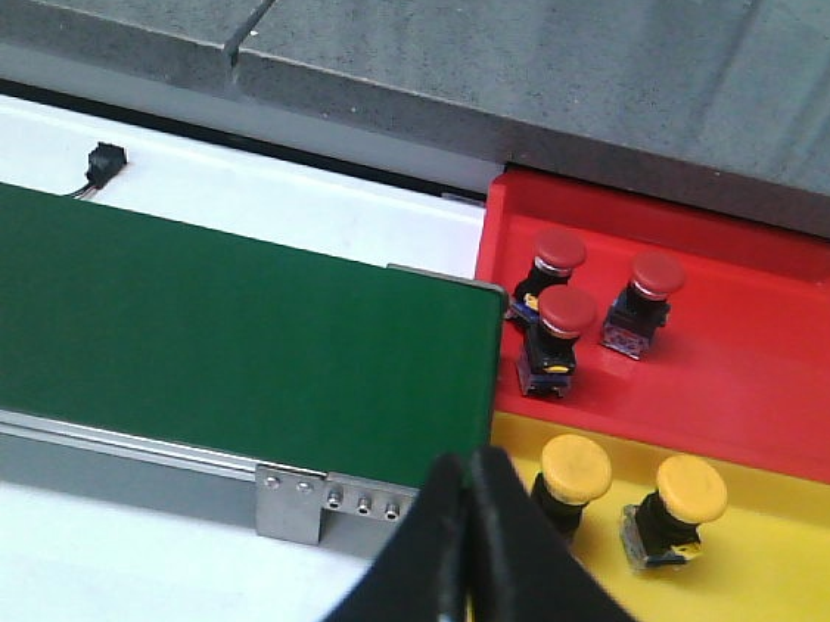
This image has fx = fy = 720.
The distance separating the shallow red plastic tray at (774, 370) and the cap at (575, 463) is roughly 0.257 metres.
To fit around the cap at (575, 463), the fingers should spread 0.036 metres.
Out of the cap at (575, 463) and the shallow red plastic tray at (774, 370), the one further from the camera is the shallow red plastic tray.
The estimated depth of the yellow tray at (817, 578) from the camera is 0.438 metres.
